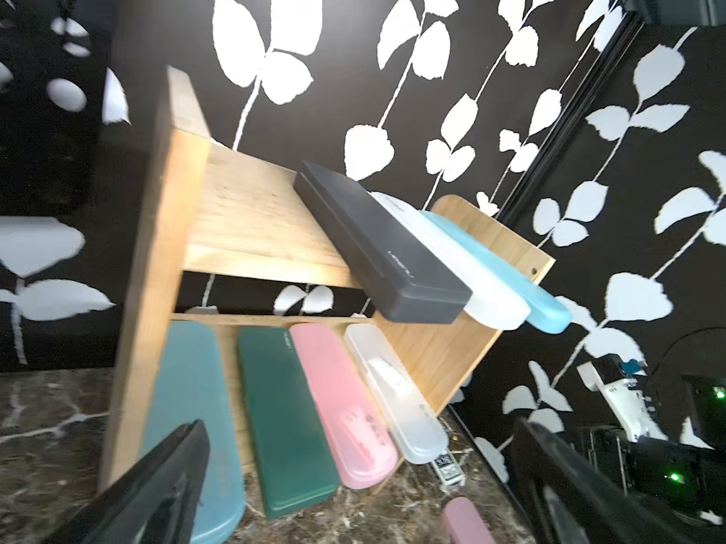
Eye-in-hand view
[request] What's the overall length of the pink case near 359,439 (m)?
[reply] 0.213m
